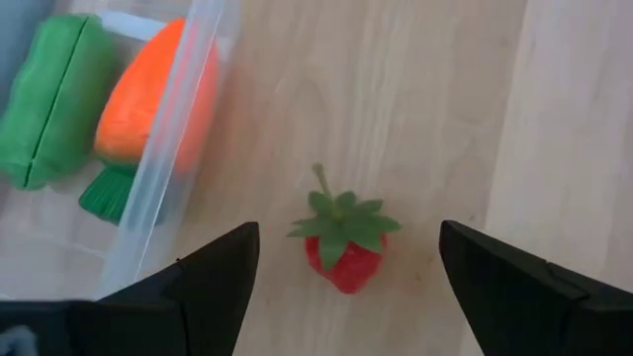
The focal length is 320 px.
Query: Could you tell me how far to the left or right the green leafy cap near (x=345, y=240) is from the fingers? In metres, please.
Result: left 0.001 m
Query: How far away along the pointing direction is the green elongated toy pod near (x=45, y=94) from the gripper fingertips? In metres, please.
Result: 0.048 m
Query: Is the green elongated toy pod near (x=45, y=94) to your left, gripper-wise? Answer yes or no.
Result: yes
Query: How far vertically does the green elongated toy pod near (x=45, y=94) sit from the gripper's forward line, in the gripper's own frame? In metres, please.
Result: up 0.042 m
